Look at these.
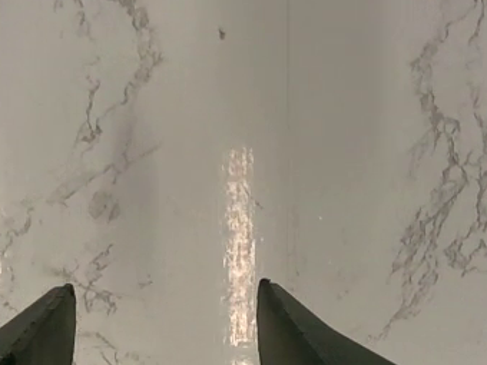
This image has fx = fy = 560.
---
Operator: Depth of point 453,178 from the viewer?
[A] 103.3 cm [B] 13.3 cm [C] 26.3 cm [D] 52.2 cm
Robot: C
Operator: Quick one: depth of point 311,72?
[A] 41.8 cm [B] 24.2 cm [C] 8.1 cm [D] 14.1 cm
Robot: B
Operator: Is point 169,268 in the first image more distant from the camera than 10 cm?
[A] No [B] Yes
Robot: B
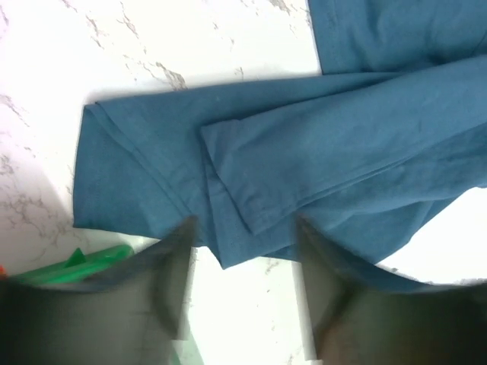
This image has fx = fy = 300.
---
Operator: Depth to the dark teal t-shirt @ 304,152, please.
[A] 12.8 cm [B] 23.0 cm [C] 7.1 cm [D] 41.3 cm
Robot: B
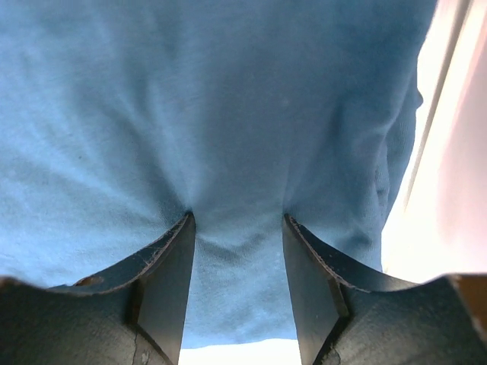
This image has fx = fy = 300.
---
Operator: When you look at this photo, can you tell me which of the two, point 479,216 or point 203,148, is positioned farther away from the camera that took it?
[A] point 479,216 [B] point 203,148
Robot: A
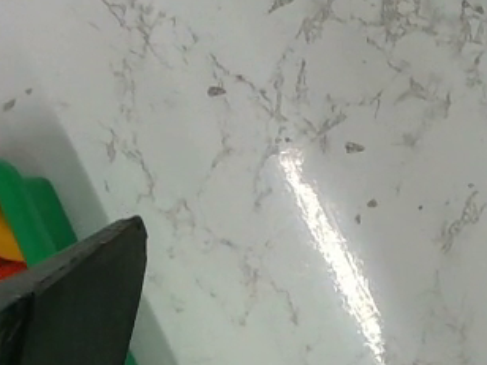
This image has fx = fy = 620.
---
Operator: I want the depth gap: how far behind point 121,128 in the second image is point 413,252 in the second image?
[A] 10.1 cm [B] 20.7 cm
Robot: A
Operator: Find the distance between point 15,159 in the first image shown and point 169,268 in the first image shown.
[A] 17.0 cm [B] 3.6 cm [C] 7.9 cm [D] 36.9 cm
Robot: C
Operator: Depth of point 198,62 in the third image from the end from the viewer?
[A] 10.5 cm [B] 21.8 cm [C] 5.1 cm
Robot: B
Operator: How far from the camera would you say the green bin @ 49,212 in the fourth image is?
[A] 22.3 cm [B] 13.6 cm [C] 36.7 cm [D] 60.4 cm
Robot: C
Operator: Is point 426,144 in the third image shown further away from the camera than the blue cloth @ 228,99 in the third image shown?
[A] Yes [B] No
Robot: A
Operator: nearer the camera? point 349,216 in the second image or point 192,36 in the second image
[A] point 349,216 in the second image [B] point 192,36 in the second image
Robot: B
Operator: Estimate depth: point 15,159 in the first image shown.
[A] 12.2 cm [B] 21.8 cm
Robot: B
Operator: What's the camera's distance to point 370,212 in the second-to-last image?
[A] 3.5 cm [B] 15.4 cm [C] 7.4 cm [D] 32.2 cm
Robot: B
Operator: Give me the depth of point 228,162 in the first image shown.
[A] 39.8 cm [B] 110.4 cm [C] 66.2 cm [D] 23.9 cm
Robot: D
